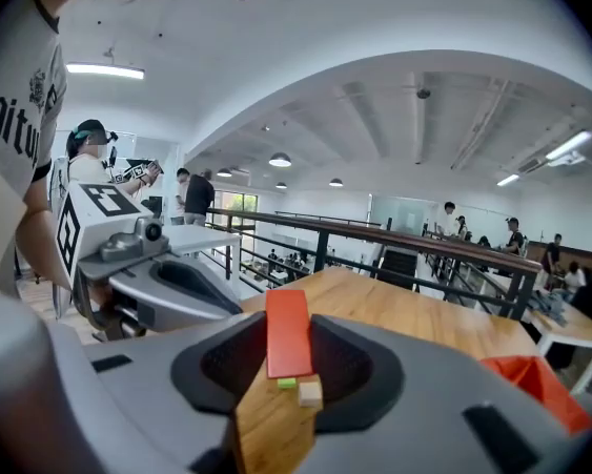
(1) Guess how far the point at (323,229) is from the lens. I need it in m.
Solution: Estimated at 1.039m.
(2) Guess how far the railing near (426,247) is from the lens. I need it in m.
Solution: Estimated at 0.673m.
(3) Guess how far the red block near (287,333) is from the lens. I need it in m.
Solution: Estimated at 0.101m.
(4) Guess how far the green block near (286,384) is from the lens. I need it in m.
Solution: Estimated at 0.208m.
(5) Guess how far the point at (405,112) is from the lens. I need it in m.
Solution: Estimated at 2.606m.
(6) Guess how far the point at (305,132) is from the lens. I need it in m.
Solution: Estimated at 4.054m.
